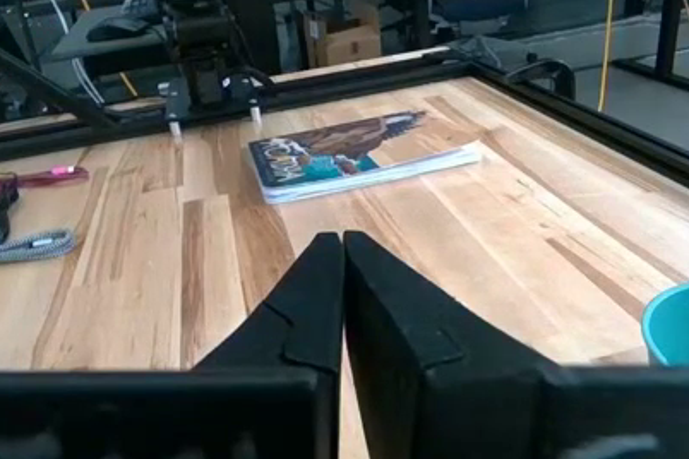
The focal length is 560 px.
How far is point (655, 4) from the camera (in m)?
3.904
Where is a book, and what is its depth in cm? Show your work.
Pixel: (357, 154)
Edges: (257, 174), (466, 132)
Apparent size = √((466 - 257)² + (174 - 132)²) = 213 px
Physical size ≈ 22.8 cm
Depth = focal length · physical size / apparent size = 560 · 22.8 / 213 = 59.9 cm
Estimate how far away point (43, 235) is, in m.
0.483
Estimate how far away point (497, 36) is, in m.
3.608
